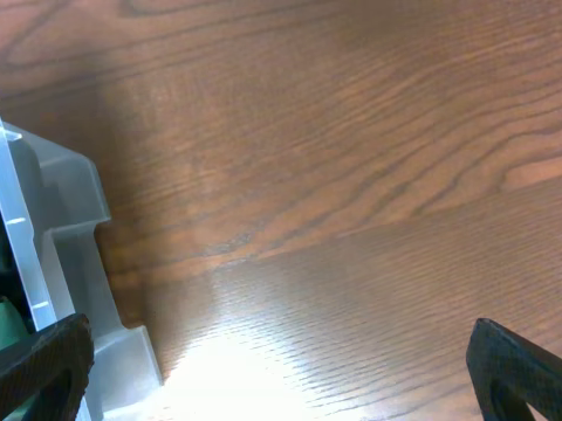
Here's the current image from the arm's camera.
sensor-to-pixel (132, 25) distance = 350 millimetres
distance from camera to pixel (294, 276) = 340 millimetres
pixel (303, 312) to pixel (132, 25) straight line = 308 millimetres
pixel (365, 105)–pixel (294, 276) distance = 164 millimetres
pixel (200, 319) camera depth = 347 millimetres
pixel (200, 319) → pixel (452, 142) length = 274 millimetres
